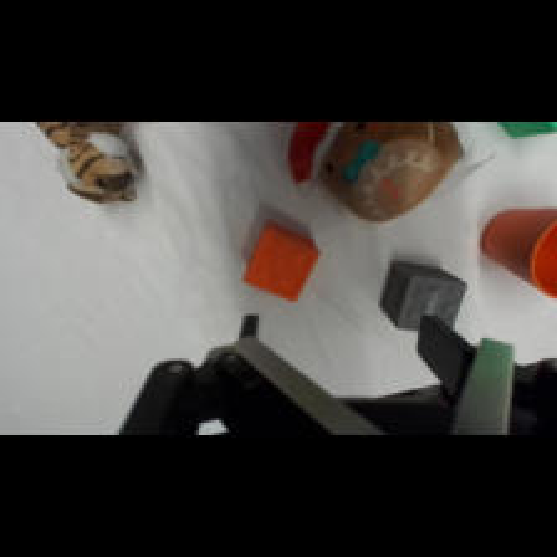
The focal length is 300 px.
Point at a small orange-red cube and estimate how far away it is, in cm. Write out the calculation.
Location: (282, 259)
Opposite edges: (256, 251), (308, 274)
Span in pixels = sqrt((308 - 256)^2 + (274 - 251)^2) = 57 px
Actual span ≈ 5.4 cm
Distance = focal length * actual span / span in pixels = 300 * 5.4 / 57 = 28.4 cm
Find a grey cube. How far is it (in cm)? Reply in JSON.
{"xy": [414, 292], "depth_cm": 29.1}
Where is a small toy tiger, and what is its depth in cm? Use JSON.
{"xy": [98, 167], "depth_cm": 24.8}
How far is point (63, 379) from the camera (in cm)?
37.6
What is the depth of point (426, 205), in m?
0.31
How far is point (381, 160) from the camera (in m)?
0.22
